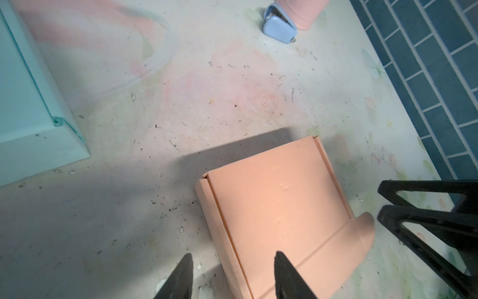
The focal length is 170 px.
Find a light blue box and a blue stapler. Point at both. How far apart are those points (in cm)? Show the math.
Light blue box: pixel (42, 140), depth ≈ 11.1 cm
Blue stapler: pixel (279, 28), depth ≈ 27.8 cm
Difference across the image ≈ 28.1 cm
Depth difference = 27.8 − 11.1 = 16.7 cm
Total distance = √(difference across the image² + depth difference²) = √(28.1² + 16.7²) = 32.7 cm
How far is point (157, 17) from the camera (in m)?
0.213
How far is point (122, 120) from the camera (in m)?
0.166
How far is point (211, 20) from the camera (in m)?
0.249
